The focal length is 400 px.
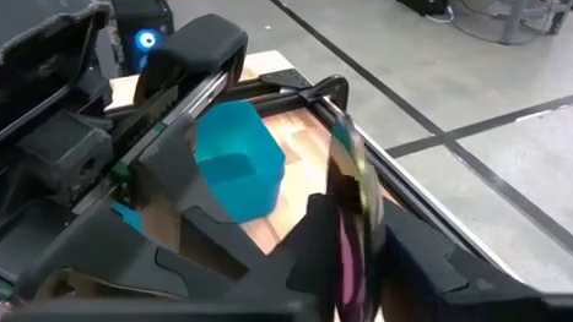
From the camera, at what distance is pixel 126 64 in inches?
73.58

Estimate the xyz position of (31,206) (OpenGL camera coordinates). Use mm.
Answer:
(-76, -13, -127)

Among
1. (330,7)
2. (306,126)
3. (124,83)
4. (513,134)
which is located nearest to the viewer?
(306,126)

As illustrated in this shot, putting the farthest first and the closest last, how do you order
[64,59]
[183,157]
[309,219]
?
[183,157], [64,59], [309,219]

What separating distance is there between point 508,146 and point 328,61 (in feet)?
3.992

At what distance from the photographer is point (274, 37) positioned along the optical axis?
283.3 centimetres

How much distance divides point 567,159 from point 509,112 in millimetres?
425

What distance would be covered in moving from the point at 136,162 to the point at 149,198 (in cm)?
1.8

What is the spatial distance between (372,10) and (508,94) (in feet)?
4.879

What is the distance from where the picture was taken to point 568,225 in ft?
4.872

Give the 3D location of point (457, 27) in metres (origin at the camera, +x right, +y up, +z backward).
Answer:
(1.356, 1.063, -3.015)

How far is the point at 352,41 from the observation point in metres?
2.793

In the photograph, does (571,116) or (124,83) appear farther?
(571,116)

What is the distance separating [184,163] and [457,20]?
349.0 centimetres

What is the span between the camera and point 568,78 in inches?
94.29

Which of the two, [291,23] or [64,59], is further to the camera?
[291,23]

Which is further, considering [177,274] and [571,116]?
[571,116]

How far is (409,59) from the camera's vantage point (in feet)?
8.469

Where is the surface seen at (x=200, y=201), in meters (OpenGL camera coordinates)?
(-0.030, -0.014, -0.147)

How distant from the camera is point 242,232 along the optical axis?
0.484 feet

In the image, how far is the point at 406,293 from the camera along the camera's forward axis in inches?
3.01

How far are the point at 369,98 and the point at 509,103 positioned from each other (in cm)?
81.1

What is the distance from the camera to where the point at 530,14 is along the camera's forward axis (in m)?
2.941
